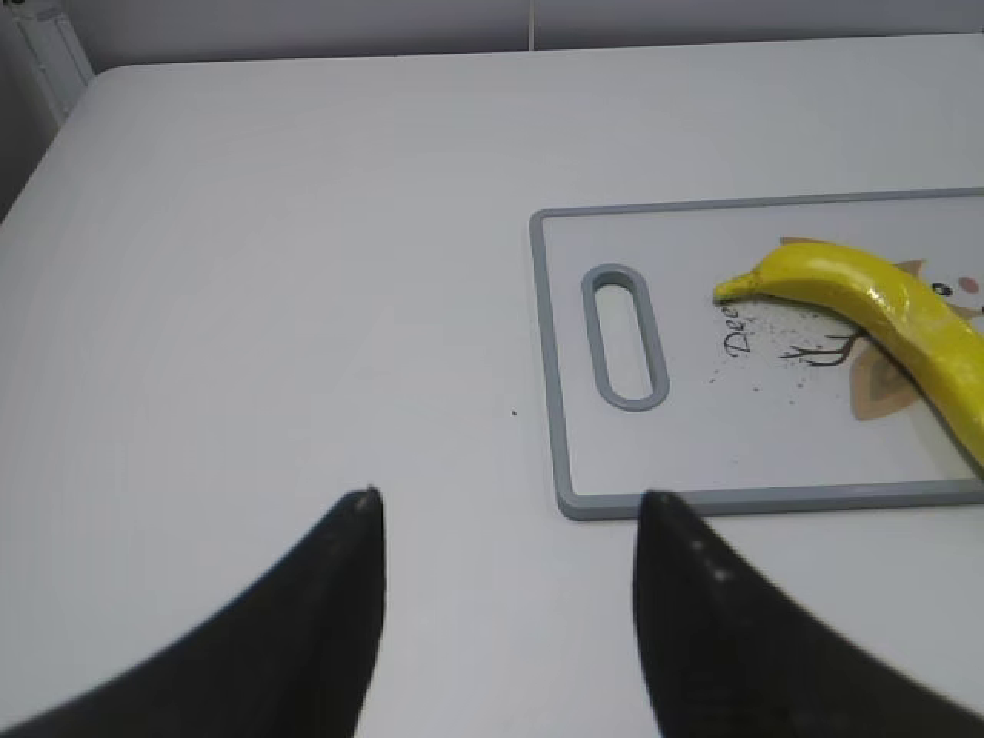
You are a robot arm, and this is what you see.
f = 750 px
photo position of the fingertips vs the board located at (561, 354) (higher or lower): lower
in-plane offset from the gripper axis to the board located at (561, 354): right: 3.4 centimetres, down: 8.2 centimetres
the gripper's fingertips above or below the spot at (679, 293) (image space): below
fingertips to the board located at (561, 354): 31.4 centimetres
